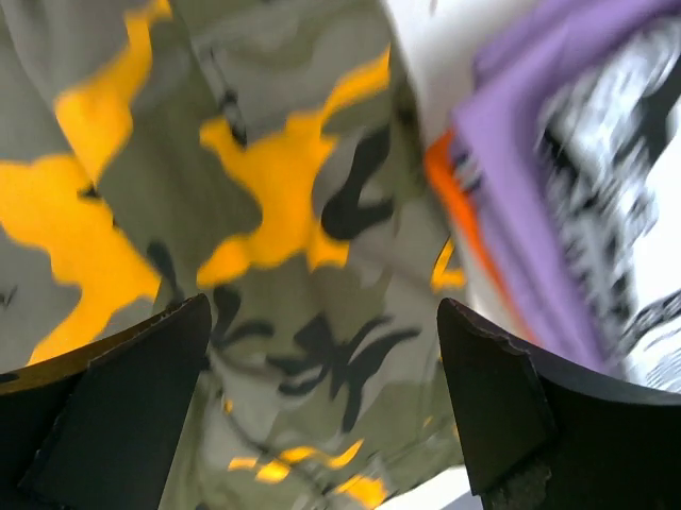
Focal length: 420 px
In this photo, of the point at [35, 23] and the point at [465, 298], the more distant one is the point at [465, 298].
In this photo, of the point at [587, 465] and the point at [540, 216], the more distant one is the point at [540, 216].
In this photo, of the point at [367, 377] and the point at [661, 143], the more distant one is the point at [367, 377].
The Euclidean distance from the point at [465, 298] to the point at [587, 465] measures 27.3 cm.
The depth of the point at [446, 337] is 14.0 cm.
